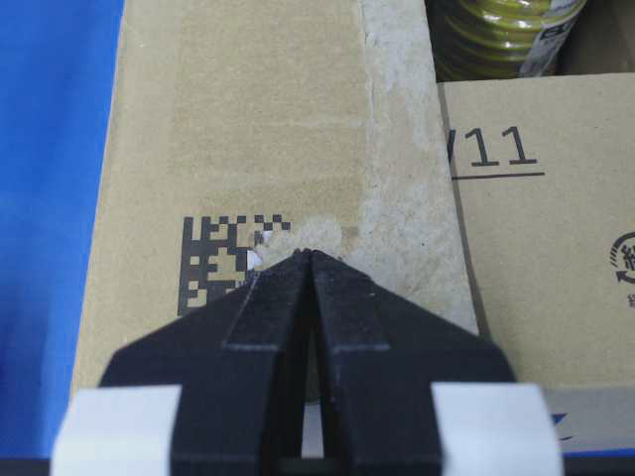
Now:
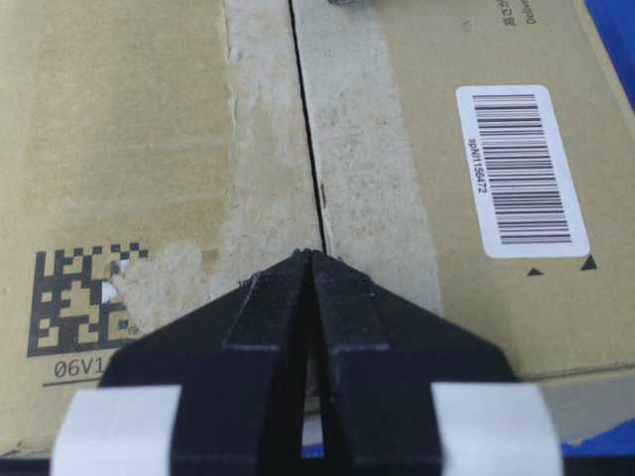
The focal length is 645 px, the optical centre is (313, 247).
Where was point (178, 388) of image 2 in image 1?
on the gripper
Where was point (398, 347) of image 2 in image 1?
on the gripper
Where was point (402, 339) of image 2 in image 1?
on the gripper
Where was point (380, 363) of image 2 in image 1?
on the gripper
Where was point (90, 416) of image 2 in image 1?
on the gripper
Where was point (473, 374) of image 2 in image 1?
on the gripper
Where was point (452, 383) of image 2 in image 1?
on the gripper
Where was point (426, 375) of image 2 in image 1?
on the gripper
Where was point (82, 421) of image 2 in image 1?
on the gripper
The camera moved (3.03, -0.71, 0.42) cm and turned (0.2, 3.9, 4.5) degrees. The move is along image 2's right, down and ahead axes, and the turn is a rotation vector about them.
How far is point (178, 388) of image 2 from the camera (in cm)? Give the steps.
In image 1: it moves with the camera, so can't triangulate
Depth ≈ 8.5 cm
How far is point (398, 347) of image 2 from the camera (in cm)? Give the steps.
In image 1: it moves with the camera, so can't triangulate
Depth ≈ 9.4 cm
